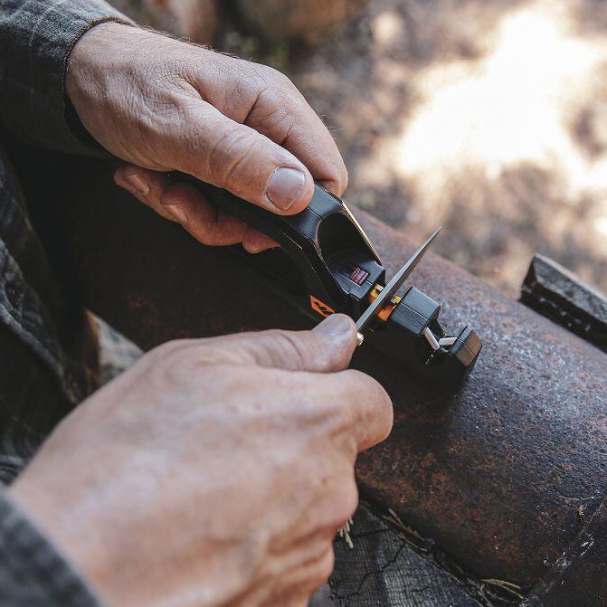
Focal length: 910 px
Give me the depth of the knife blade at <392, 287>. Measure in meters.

Approximately 0.428 meters

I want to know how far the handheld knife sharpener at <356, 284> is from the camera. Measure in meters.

Approximately 0.435 meters

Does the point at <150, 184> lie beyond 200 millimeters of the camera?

Yes

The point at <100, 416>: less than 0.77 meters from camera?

Yes

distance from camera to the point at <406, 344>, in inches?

Approximately 17.1 inches

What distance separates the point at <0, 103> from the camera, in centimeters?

Approximately 49.8 centimeters

